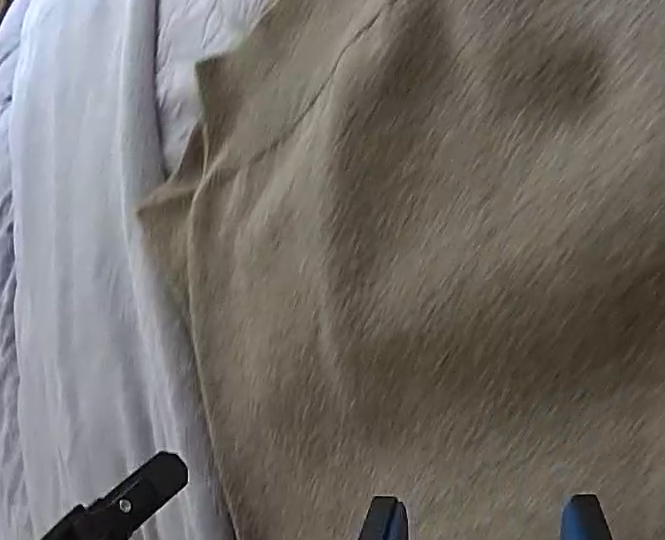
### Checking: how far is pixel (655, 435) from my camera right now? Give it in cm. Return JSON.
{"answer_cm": 12.4}

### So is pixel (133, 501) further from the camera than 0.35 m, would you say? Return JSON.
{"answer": false}

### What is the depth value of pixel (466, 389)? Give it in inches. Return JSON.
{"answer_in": 6.7}

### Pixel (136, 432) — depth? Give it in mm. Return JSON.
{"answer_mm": 377}

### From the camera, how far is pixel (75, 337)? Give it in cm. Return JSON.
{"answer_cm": 45.5}

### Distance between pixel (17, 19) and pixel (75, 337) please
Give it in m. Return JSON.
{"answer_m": 0.988}

